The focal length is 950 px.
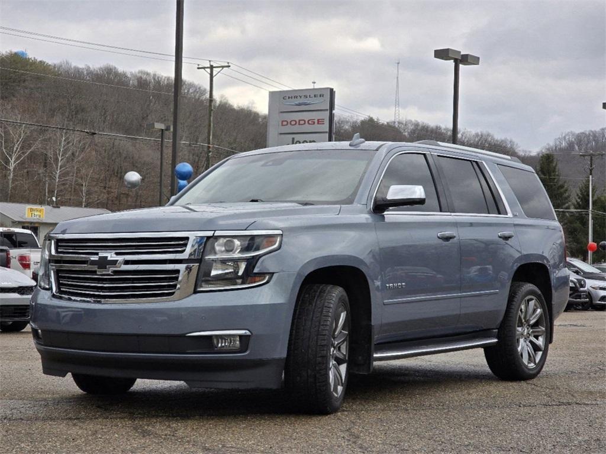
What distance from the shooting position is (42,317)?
5.83m

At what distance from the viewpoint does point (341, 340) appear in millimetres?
6004

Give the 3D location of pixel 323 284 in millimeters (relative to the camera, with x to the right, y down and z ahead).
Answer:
(131, 365, 6082)

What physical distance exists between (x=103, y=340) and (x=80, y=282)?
0.43 meters

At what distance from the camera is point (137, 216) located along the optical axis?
5.77m

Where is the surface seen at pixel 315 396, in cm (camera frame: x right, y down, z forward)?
(7, 101, 566)

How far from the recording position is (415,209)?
7.03 m

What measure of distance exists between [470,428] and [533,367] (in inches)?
109

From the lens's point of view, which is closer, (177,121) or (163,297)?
(163,297)

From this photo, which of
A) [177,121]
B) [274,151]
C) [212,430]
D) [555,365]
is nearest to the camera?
[212,430]

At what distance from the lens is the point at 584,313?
79.6ft

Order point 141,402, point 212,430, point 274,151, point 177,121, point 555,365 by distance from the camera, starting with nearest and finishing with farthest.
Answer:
point 212,430
point 141,402
point 274,151
point 555,365
point 177,121

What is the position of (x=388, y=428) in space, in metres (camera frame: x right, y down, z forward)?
(0.50, 1.18, 5.53)

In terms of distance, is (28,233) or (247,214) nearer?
(247,214)

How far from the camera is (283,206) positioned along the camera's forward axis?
619cm

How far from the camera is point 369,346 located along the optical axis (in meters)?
6.26

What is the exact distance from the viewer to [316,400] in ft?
18.6

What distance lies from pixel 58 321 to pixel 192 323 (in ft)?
3.02

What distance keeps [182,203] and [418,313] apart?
1938 mm

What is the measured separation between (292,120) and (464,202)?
32705mm

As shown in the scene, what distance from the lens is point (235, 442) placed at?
4.99 m

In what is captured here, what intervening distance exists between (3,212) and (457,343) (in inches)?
2522

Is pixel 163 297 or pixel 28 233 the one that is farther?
pixel 28 233
